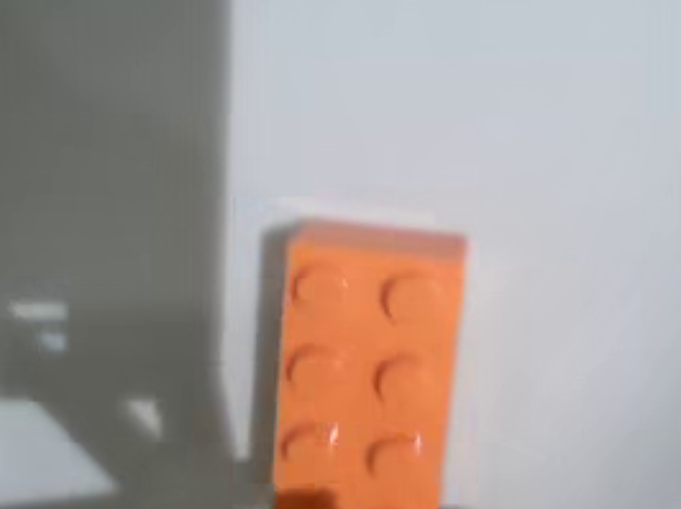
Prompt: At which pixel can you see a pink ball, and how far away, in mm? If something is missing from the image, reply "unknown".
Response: unknown

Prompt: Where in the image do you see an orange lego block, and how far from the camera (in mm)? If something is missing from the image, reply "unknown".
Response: (x=372, y=400), 102 millimeters

